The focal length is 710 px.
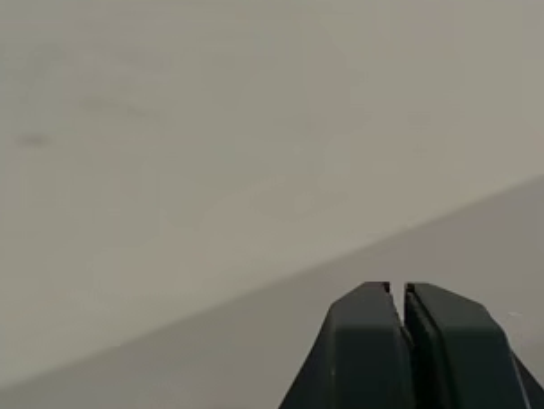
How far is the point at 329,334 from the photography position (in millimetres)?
77

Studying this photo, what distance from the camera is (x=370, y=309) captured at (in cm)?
8.1

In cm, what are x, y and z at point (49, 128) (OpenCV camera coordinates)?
(-9.5, -3.2, 32.0)

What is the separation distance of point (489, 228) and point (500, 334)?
0.22 meters

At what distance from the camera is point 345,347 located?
74mm

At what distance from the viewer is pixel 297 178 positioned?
307 mm

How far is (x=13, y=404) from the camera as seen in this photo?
18.7cm

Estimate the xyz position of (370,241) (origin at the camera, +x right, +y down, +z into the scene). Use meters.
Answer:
(0.038, 0.015, 0.271)

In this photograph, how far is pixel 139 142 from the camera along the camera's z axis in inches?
12.55

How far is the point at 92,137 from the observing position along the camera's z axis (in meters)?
0.32

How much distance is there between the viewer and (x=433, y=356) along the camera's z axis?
2.84 inches

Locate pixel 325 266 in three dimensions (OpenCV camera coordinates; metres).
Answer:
(0.020, 0.023, 0.253)

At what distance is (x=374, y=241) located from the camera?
0.27 metres
